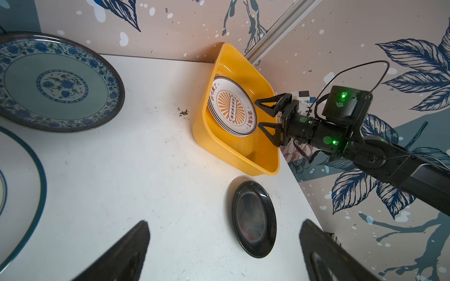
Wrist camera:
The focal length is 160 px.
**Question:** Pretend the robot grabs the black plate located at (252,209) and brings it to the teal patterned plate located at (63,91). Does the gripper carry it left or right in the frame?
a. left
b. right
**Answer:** a.

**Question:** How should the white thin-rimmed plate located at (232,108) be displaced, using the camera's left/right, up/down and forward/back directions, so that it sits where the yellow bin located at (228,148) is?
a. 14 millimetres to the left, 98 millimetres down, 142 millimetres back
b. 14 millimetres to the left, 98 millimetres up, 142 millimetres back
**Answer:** a.

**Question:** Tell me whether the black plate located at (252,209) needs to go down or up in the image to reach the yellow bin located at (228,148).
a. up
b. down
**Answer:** a.

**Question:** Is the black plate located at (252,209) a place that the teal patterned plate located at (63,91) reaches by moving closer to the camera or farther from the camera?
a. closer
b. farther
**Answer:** b.

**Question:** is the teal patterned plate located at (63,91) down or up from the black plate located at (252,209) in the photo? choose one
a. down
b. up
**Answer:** b.

